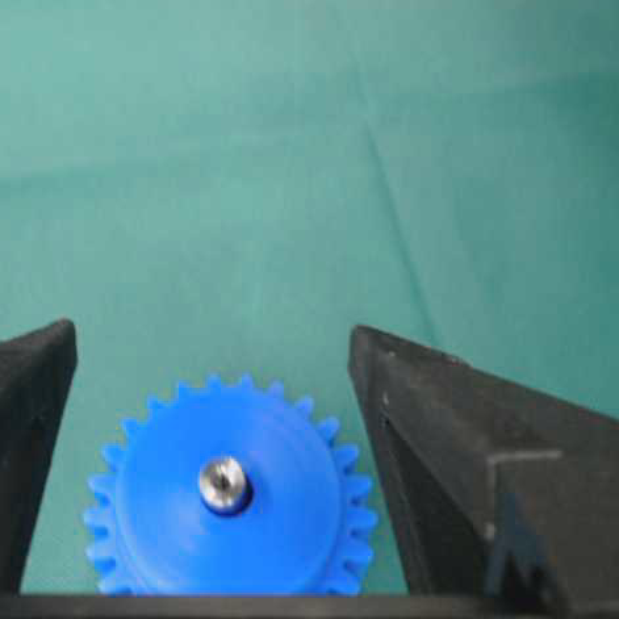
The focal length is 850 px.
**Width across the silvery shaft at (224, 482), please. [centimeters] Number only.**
1.3

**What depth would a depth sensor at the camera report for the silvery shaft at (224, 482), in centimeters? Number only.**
21.7

